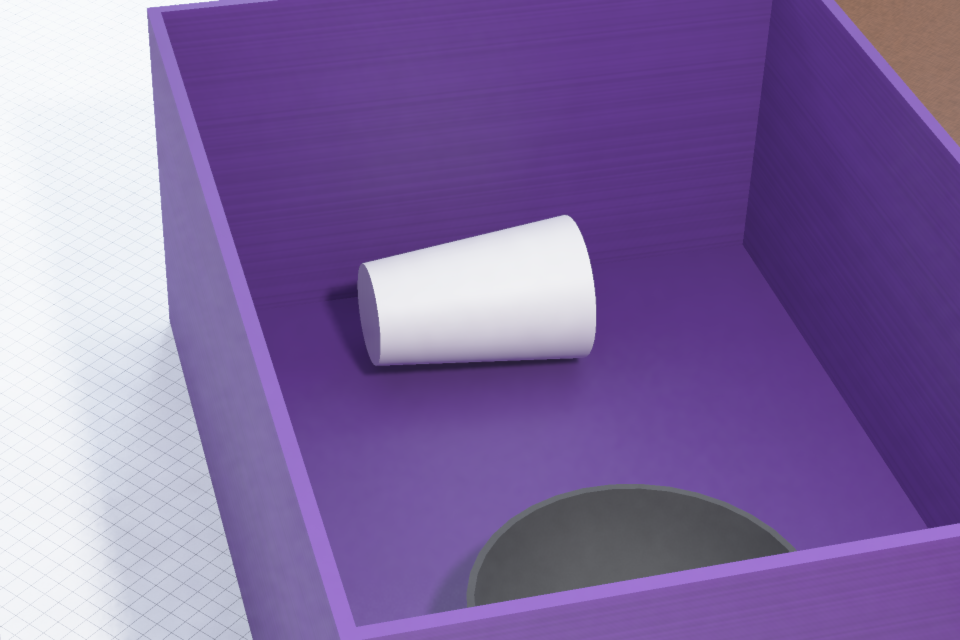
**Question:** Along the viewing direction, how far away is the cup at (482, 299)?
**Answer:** ~37.7 inches

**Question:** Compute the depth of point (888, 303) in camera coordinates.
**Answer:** ~36.4 inches

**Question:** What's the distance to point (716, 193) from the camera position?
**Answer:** ~41.9 inches

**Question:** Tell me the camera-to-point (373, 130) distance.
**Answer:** ~38.9 inches

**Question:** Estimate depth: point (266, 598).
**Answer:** ~31.0 inches

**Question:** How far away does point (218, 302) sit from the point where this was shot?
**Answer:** ~31.9 inches

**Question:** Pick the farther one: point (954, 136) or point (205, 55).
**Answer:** Point (954, 136)

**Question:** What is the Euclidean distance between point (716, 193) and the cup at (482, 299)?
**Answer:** ~6.6 inches

